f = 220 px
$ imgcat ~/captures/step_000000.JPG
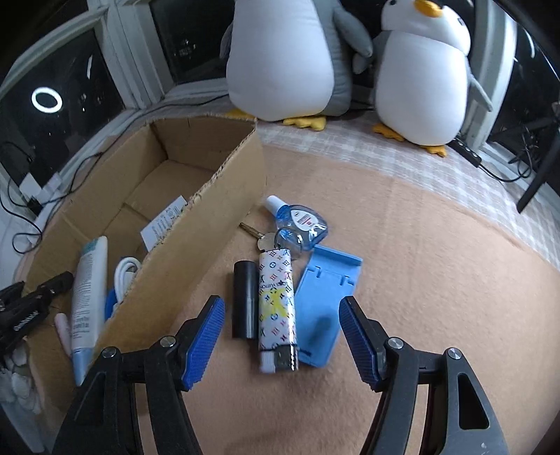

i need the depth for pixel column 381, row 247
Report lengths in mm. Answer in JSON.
{"value_mm": 154}
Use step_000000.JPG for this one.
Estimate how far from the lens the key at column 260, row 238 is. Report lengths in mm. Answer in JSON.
{"value_mm": 166}
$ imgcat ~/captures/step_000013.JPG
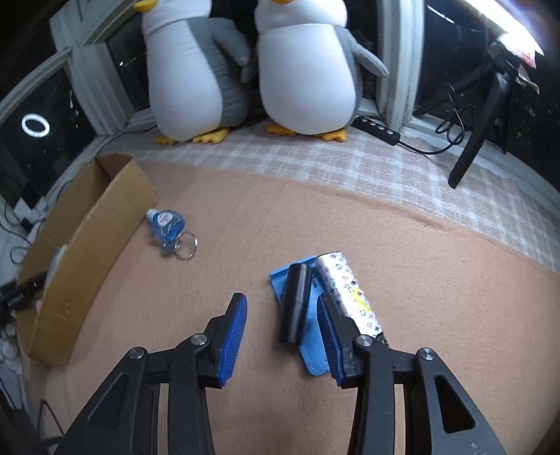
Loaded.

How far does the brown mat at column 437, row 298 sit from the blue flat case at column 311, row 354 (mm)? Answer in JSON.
{"value_mm": 104}
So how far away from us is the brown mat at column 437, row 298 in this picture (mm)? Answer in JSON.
{"value_mm": 129}
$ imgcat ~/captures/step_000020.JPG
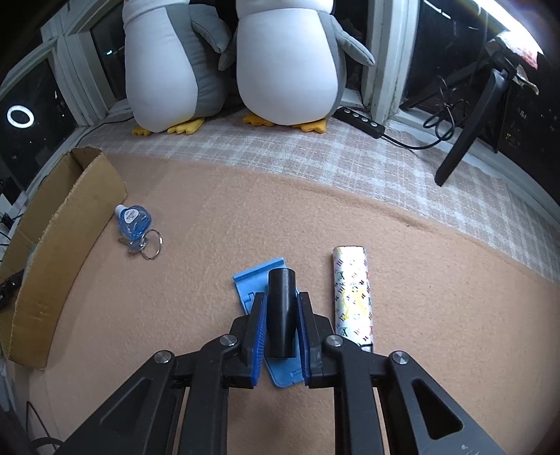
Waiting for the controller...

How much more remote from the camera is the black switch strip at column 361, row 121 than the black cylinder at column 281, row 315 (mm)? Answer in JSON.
{"value_mm": 112}
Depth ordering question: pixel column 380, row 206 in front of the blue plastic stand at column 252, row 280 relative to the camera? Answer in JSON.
{"value": false}
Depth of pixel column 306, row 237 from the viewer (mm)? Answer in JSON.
{"value_mm": 158}
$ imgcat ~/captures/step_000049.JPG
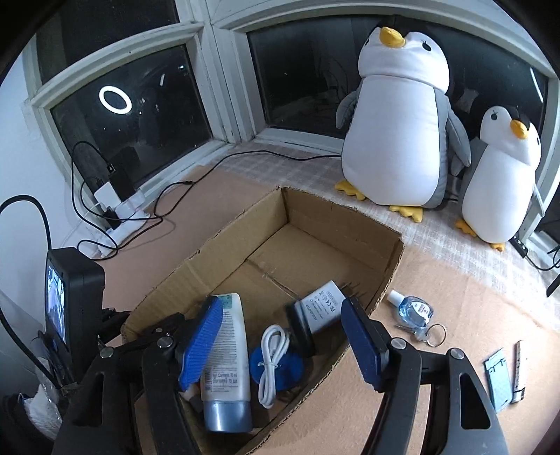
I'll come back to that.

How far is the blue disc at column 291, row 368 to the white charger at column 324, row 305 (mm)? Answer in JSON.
{"value_mm": 66}
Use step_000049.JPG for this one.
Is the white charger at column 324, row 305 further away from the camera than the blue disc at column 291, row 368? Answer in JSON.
{"value": true}
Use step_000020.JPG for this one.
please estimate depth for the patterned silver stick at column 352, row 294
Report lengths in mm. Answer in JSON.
{"value_mm": 125}
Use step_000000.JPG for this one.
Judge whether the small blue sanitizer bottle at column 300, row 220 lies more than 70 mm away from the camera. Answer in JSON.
{"value": true}
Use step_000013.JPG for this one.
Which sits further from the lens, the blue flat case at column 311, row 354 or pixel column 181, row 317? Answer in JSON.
{"value": "pixel column 181, row 317"}
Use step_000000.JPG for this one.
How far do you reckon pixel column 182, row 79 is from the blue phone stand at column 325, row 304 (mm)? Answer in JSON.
{"value_mm": 603}
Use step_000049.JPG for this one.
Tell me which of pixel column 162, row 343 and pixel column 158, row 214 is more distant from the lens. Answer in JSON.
{"value": "pixel column 158, row 214"}
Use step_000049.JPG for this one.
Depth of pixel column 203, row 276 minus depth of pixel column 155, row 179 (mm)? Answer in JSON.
{"value_mm": -218}
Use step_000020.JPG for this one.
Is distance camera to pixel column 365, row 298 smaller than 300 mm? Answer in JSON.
{"value": true}
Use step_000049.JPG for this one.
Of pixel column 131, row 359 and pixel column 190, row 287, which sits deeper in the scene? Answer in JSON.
{"value": "pixel column 190, row 287"}
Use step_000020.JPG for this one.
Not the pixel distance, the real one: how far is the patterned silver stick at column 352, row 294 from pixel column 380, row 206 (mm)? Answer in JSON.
{"value_mm": 87}
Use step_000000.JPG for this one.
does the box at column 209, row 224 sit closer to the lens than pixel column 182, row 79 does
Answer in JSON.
{"value": true}
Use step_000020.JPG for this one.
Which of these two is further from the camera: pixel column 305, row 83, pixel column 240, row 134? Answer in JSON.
{"value": "pixel column 240, row 134"}
